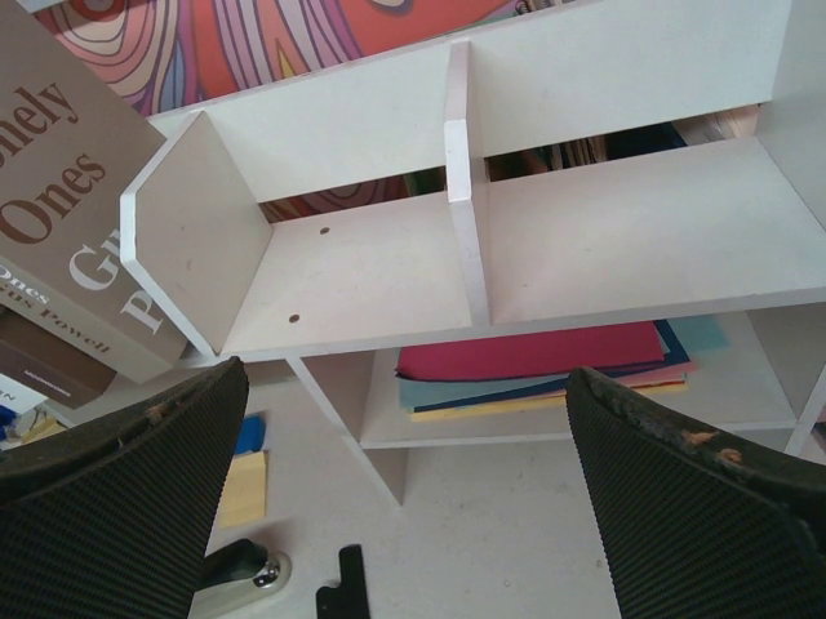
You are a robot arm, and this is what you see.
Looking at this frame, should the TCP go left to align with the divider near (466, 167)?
no
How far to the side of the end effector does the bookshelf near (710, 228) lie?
right by 177 millimetres
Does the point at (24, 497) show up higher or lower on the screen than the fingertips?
lower
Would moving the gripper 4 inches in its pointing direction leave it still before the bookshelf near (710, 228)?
yes
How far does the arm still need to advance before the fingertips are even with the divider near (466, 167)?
121 millimetres
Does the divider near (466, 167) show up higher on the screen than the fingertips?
yes
